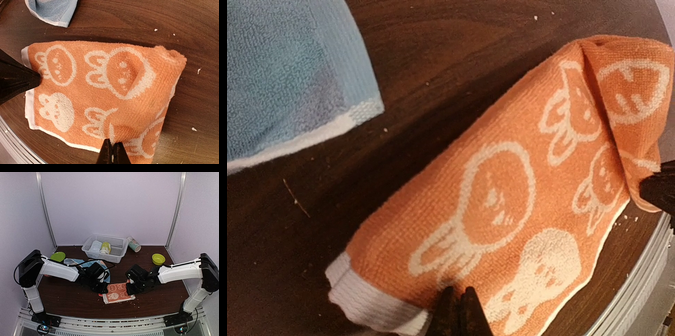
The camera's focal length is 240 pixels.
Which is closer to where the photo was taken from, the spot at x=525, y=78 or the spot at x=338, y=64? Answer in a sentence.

Of the spot at x=525, y=78 and the spot at x=338, y=64, the lower depth value goes to the spot at x=338, y=64.

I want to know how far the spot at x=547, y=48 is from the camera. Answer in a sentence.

The spot at x=547, y=48 lies at roughly 12.6 cm from the camera.

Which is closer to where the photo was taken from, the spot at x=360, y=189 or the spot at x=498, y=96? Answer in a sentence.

Out of the spot at x=360, y=189 and the spot at x=498, y=96, closest to the camera is the spot at x=360, y=189.

